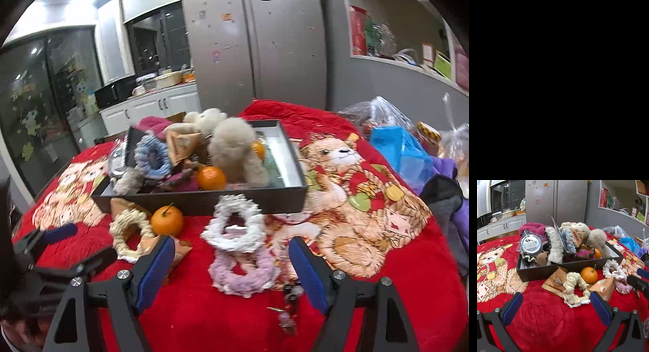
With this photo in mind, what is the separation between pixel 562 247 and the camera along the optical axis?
17.0 centimetres

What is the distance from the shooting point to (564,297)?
5.22 inches

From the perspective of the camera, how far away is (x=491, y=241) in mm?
322

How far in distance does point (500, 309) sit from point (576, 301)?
0.11m

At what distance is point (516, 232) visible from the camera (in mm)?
447

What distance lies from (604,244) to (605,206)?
95.3 cm

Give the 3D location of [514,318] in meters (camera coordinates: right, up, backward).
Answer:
(-0.081, -0.090, -0.100)

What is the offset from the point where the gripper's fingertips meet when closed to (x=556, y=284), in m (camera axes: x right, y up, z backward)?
(-0.001, 0.005, -0.014)

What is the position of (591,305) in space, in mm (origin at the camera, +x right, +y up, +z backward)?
(55, -74, -135)

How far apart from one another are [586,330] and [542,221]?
1.23m

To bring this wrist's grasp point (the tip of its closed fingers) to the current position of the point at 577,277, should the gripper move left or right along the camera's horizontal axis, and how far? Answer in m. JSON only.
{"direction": "right", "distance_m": 0.036}

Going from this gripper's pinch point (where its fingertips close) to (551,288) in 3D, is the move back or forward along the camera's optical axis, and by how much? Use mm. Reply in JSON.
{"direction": "forward", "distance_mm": 25}

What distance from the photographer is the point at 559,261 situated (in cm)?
15.3

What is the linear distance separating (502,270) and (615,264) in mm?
310

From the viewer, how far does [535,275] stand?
0.16m

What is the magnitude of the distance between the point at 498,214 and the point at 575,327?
2151 mm

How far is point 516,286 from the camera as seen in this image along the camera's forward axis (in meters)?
0.15

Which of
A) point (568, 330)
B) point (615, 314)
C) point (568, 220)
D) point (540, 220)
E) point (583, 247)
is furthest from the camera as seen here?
point (568, 220)

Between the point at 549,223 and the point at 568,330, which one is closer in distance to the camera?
the point at 568,330

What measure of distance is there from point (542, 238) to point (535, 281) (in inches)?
5.02

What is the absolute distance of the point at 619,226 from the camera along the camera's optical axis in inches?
25.05

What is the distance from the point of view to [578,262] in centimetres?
16.6

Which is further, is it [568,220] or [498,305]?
[568,220]

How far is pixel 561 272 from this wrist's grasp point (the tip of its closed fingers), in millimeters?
31

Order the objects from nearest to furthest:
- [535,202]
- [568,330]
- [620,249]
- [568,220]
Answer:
[568,330], [620,249], [535,202], [568,220]

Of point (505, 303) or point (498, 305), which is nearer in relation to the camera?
point (505, 303)

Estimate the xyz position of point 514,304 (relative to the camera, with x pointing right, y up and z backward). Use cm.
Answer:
(-5.6, -4.6, -7.5)
